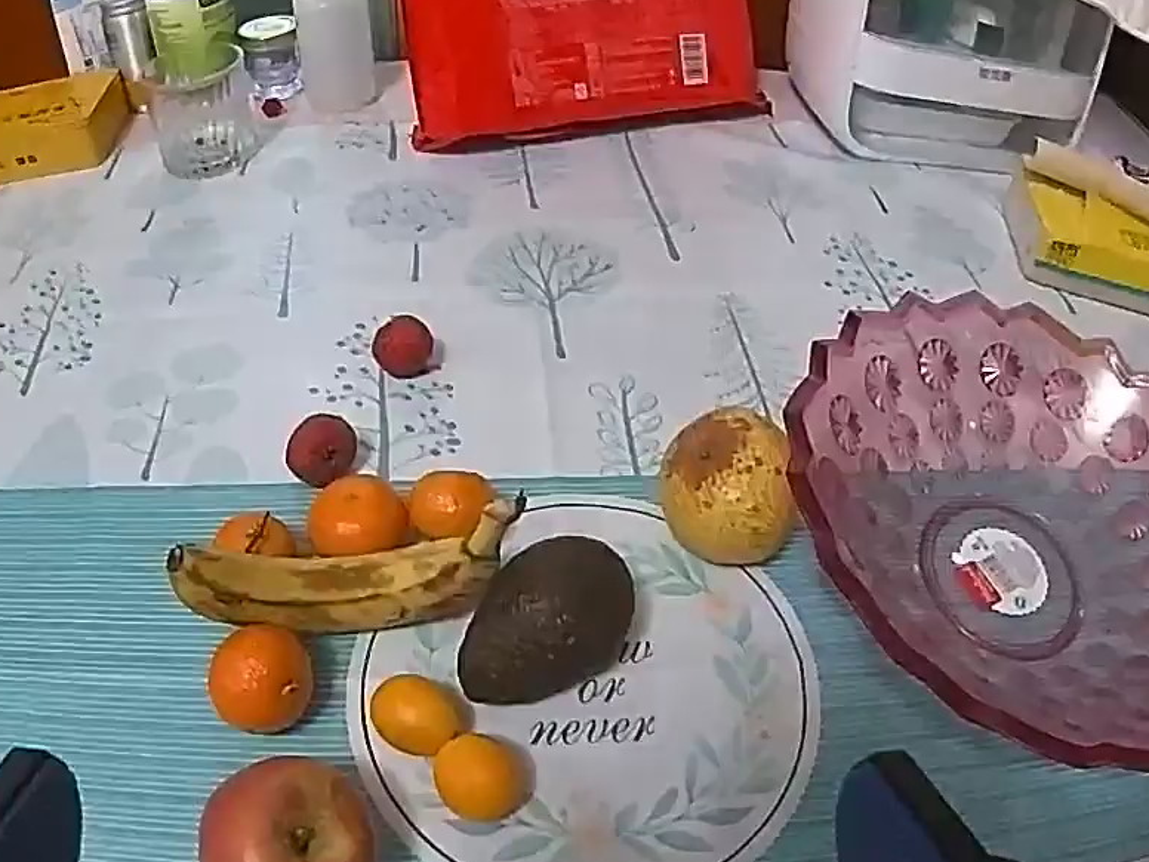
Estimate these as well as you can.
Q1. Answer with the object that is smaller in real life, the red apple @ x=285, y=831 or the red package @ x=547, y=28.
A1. the red apple

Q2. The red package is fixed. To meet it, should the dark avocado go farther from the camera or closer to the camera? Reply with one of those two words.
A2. farther

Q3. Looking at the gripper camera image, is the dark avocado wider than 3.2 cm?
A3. yes

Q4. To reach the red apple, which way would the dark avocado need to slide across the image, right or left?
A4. left

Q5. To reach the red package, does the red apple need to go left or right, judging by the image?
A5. right

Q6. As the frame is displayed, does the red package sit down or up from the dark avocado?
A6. up

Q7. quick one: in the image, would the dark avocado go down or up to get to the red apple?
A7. down

